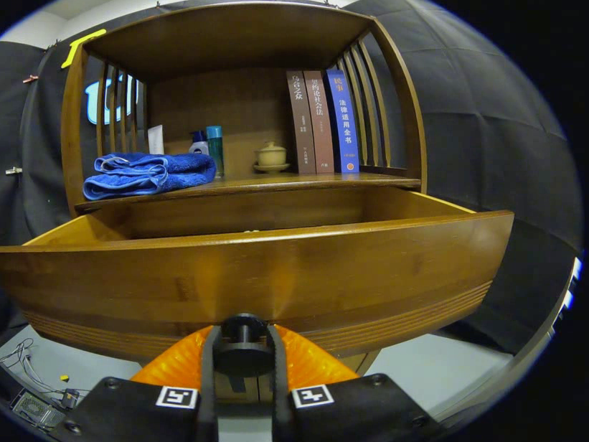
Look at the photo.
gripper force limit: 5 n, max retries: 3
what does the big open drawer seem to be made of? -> wood
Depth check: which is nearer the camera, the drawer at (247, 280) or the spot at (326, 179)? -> The drawer
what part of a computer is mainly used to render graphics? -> the gpu
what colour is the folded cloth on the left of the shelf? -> the folded cloth is blue.
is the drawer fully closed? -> no, the drawer is pulled open.
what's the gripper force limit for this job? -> 5 n
